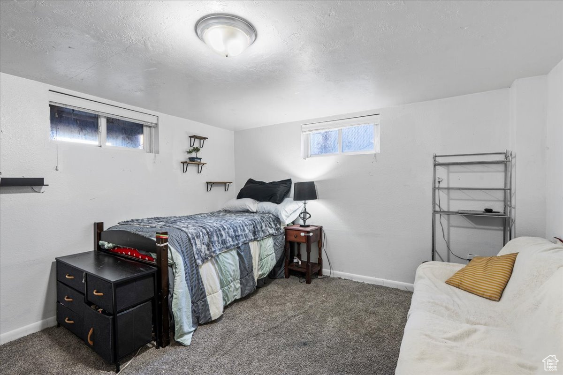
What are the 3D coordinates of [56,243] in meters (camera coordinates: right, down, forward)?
(-2.04, 0.51, 2.41)

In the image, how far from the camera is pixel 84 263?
7.14ft

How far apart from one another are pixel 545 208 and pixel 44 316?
180 inches

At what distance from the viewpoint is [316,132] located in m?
3.77

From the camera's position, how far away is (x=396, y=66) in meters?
2.10

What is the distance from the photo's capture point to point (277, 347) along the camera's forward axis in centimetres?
202

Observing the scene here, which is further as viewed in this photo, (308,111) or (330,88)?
(308,111)

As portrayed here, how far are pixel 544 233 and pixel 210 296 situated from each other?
307cm

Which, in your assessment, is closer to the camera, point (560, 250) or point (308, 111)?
point (560, 250)

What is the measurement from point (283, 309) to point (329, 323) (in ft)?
1.60

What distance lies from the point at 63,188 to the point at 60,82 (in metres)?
0.94

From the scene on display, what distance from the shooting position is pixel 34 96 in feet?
7.57

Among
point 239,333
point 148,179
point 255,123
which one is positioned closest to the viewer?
point 239,333

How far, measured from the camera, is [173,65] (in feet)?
6.66

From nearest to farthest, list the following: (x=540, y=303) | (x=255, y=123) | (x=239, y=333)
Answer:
(x=540, y=303)
(x=239, y=333)
(x=255, y=123)

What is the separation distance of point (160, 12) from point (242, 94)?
1.31 metres

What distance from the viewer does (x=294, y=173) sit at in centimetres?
387

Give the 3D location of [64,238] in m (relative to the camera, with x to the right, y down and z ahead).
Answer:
(-2.00, 0.47, 2.46)

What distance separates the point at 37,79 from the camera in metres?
2.28

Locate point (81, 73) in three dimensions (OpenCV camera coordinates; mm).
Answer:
(-1618, -924, 2156)

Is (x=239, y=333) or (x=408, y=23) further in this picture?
(x=239, y=333)

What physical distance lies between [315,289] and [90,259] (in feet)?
7.48

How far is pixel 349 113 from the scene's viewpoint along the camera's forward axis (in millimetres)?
3430
